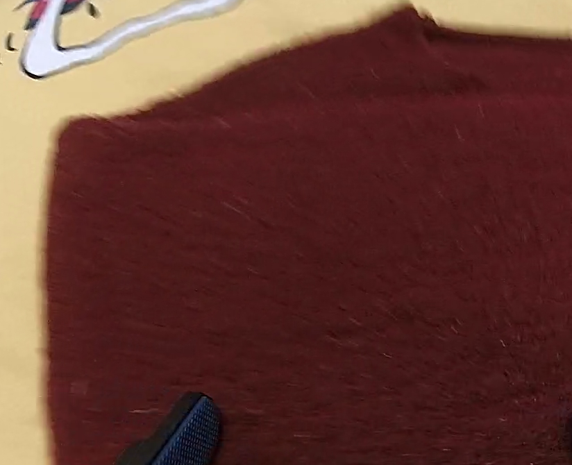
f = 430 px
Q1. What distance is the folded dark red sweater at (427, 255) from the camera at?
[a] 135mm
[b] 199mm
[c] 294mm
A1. a

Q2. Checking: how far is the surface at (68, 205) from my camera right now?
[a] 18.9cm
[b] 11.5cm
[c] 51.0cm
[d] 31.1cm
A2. a

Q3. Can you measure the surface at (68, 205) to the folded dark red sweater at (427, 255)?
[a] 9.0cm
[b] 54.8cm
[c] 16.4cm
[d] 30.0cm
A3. c

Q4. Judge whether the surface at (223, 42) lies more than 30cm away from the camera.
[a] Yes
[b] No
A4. b

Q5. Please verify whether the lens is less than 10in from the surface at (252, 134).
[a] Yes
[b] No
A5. a

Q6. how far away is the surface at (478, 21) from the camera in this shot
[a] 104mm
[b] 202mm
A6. b

